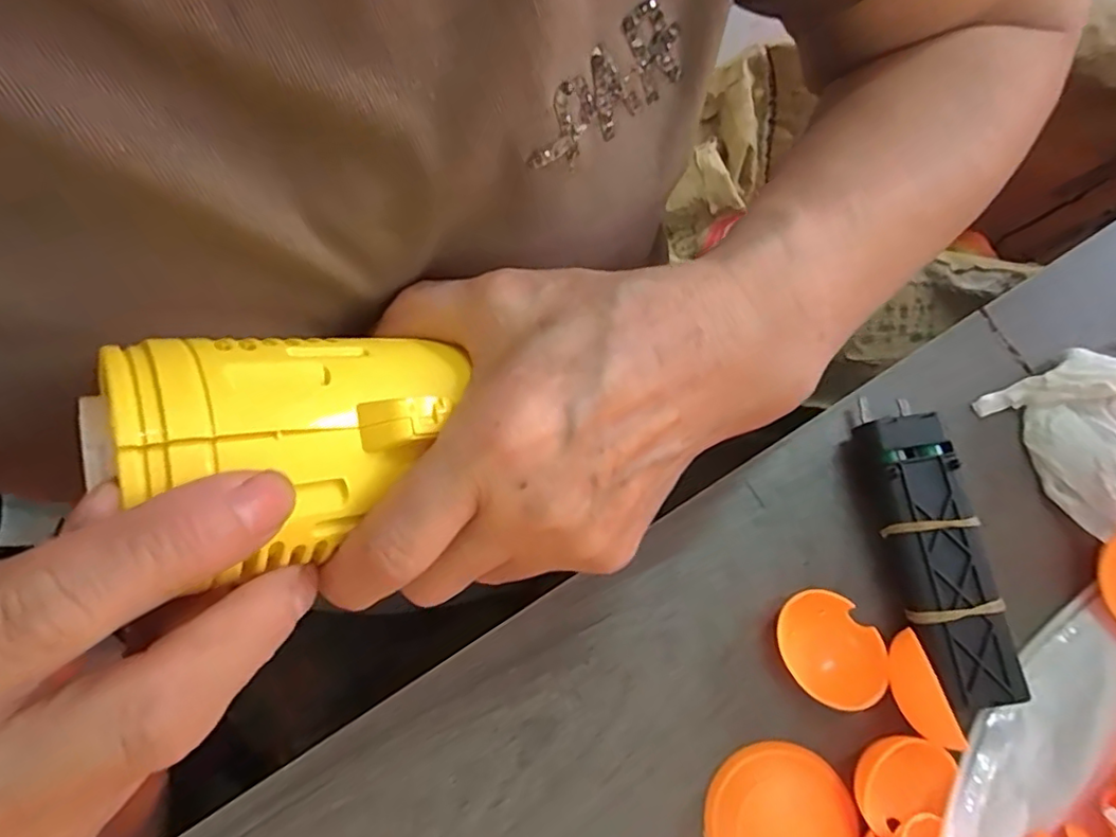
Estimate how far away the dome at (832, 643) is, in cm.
23.7
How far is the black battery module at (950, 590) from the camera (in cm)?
24.1
